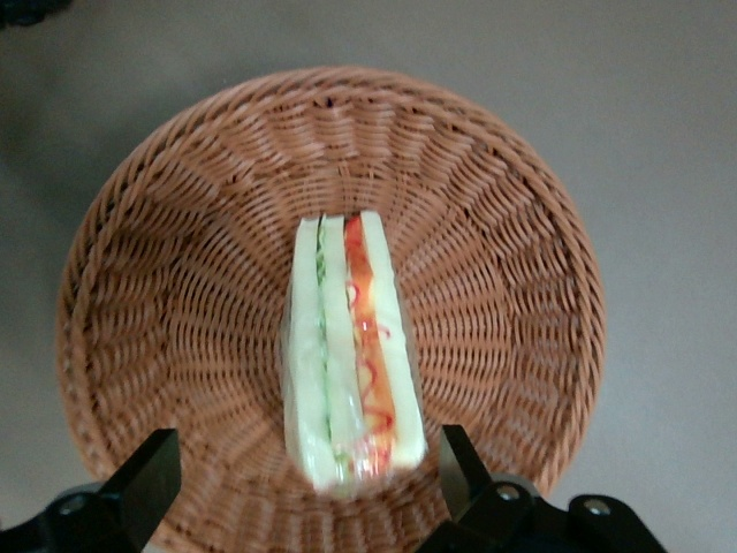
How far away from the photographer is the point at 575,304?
0.842ft

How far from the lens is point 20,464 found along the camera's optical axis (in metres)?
0.287

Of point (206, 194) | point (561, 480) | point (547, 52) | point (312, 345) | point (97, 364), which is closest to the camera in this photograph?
point (312, 345)

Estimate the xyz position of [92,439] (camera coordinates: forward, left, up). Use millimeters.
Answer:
(231, 145, -82)

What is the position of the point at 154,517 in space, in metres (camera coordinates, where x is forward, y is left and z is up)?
(0.125, 0.061, -0.066)

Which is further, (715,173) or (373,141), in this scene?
(715,173)

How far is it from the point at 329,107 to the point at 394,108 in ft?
0.114

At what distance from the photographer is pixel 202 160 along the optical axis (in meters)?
0.240

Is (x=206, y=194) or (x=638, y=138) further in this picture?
(x=638, y=138)

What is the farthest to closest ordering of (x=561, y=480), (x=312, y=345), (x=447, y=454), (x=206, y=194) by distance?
(x=561, y=480), (x=206, y=194), (x=312, y=345), (x=447, y=454)

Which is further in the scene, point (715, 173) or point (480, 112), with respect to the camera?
point (715, 173)

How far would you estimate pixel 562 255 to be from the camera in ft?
0.834

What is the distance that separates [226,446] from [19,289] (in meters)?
0.161

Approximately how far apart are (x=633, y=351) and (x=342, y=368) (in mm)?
230

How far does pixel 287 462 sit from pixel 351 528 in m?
0.057

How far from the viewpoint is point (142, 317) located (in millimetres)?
260

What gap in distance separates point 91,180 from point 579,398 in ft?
1.048

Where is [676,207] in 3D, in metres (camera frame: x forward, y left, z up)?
(0.304, -0.209, 0.051)

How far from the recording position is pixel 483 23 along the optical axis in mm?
281

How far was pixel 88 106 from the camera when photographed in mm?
267

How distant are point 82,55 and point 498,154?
251 mm

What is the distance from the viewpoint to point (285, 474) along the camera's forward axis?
0.940 ft

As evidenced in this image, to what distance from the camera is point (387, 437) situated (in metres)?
0.183
